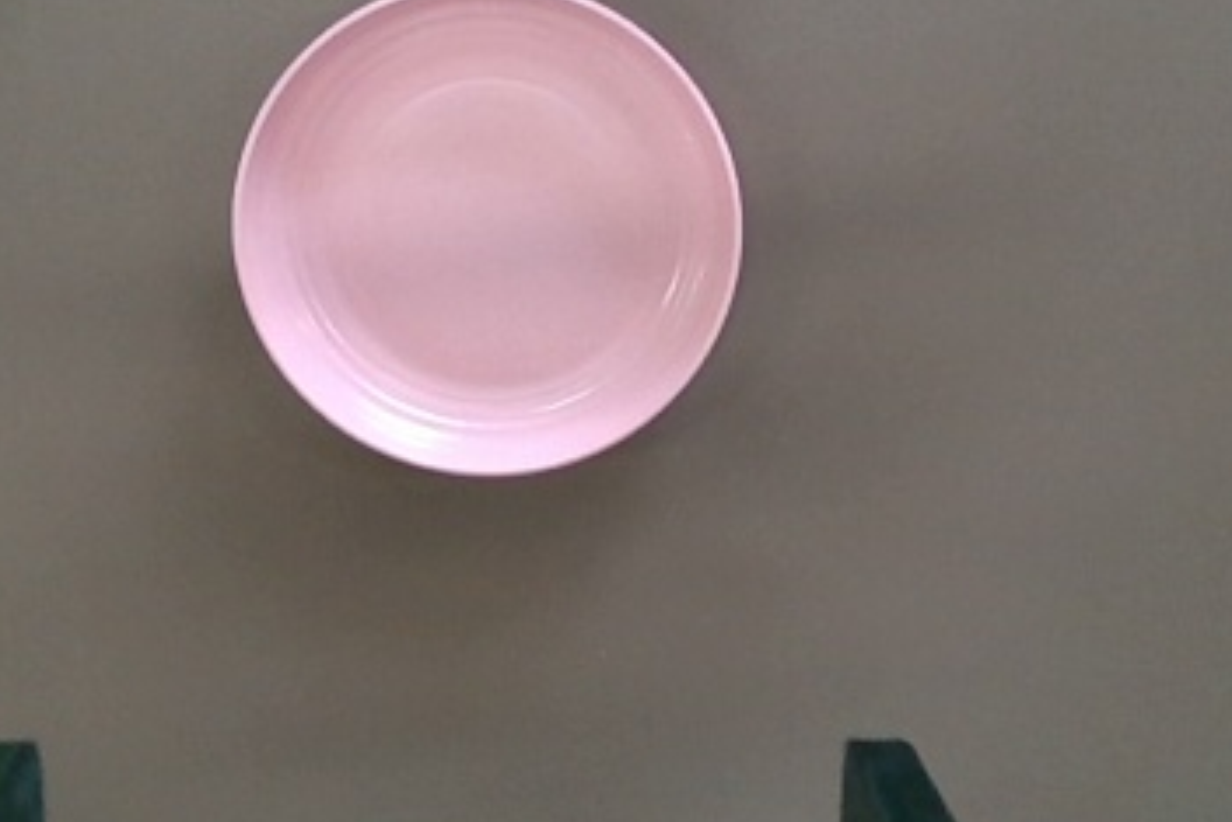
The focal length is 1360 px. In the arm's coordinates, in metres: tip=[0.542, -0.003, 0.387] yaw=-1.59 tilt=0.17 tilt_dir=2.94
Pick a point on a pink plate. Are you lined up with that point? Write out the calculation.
Pink plate: pixel (488, 194)
Where the gripper would land: (535, 171)
Gap right in the picture: about -0.019 m
Gap up in the picture: about -0.009 m
Picture right, in the arm's axes = (cos(yaw), sin(yaw)) = (cos(-1.59), sin(-1.59)) = (-0.019, -1.000)
Picture up, in the arm's axes = (-sin(yaw), cos(yaw)) = (1.000, -0.019)
Move = gap right * picture right + gap up * picture up = -0.019 * (-0.019, -1.000) + (-0.009) * (1.000, -0.019) = (-0.009, 0.019) m
Goal = tip + move = (0.542, -0.003) + (-0.009, 0.019) = (0.533, 0.016) m
Length of the move = sqrt((-0.009)^2 + 0.019^2) = 0.021 m
Lined up (within 0.02 m)? 0.021 >= 0.02, so no
